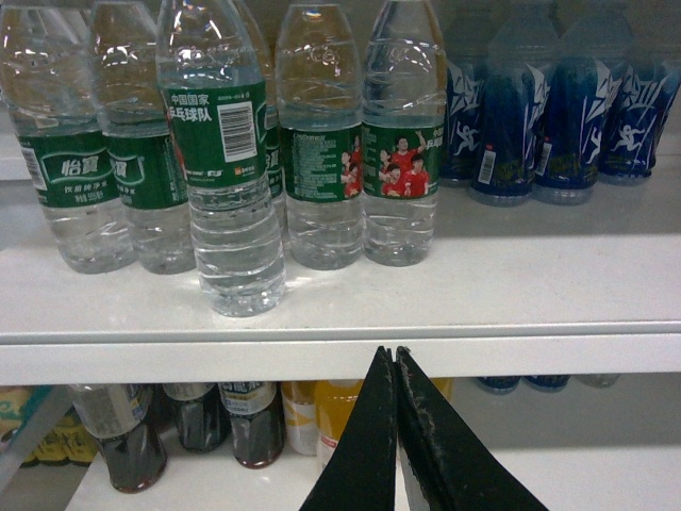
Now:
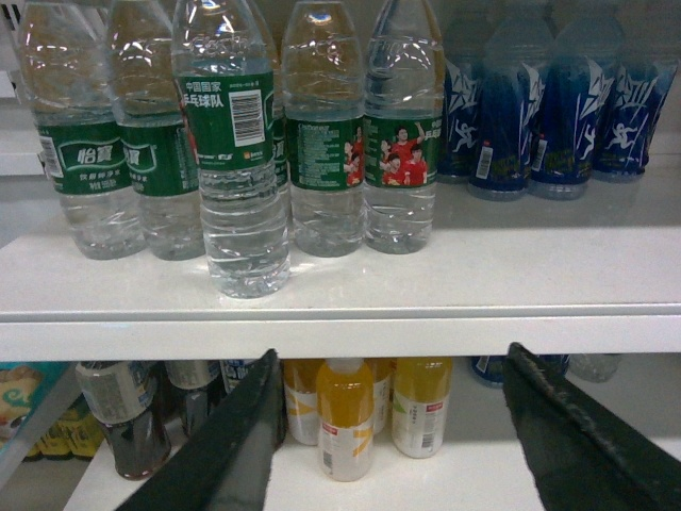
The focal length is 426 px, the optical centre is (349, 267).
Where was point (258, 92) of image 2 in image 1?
[248, 103]
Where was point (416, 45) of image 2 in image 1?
[417, 48]
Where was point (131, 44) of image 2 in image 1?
[115, 48]
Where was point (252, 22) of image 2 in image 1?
[241, 27]
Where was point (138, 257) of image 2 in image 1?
[128, 270]
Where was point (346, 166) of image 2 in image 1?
[343, 177]
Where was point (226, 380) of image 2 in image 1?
[222, 391]
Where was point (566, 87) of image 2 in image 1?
[572, 89]
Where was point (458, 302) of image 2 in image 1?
[461, 320]
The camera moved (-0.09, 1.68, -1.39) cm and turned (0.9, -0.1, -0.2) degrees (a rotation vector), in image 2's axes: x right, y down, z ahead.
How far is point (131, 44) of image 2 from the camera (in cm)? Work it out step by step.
Match in image 1: (115, 48)
Lens distortion: small
With the camera's turn undone = (115, 48) rotated by (-0.9, 0.1, 0.2) degrees = (119, 56)
Shift in x = 119 - 131 = -12 px
Pixels from centre = 119 - 349 = -230 px
Depth = (focal length * move right - pixels from centre * move ahead) / shift = (426 * (-0.09) - (-230) * (-1.39)) / (-12) = (-38.34 - 319.7) / (-12) = -358.04 / (-12) = 29.8 cm
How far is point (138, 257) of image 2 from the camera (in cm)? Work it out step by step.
Match in image 1: (128, 270)
Lens distortion: small
With the camera's turn undone = (128, 270) rotated by (-0.9, 0.1, 0.2) degrees = (129, 276)
Shift in y = 276 - 257 = 19 px
Pixels from centre = 276 - 267 = 9 px
Depth = (focal length * move down - pixels from centre * move ahead) / shift = (426 * 1.68 - 9 * (-1.39)) / 19 = (715.68 - (-12.51)) / 19 = 728.19 / 19 = 38.3 cm
